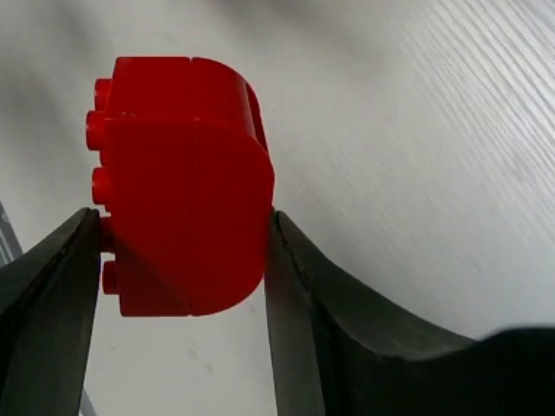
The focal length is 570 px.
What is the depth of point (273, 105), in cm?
38.0
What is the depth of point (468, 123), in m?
0.32
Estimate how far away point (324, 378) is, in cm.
7.4
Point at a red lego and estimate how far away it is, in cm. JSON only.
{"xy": [184, 177], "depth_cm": 13.0}
